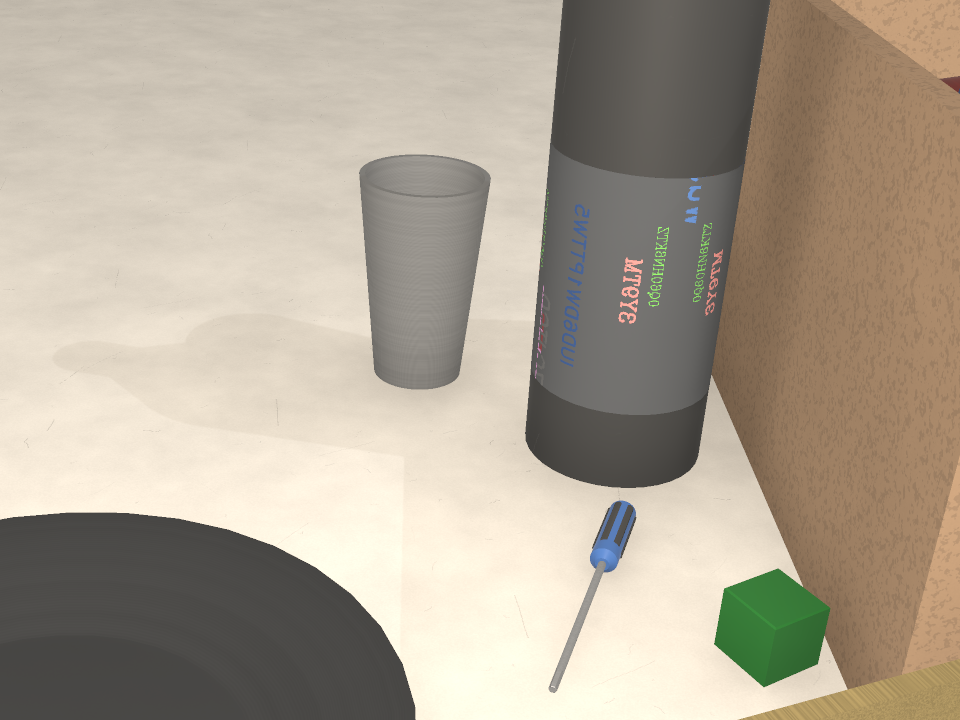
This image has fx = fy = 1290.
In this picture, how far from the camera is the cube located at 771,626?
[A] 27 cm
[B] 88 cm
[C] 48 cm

C

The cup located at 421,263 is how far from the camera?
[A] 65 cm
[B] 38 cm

A

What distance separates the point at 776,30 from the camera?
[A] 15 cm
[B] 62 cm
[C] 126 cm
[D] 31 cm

B

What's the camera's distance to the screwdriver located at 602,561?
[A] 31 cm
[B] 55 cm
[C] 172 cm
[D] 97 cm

B

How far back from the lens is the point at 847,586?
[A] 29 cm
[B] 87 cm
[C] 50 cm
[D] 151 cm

C

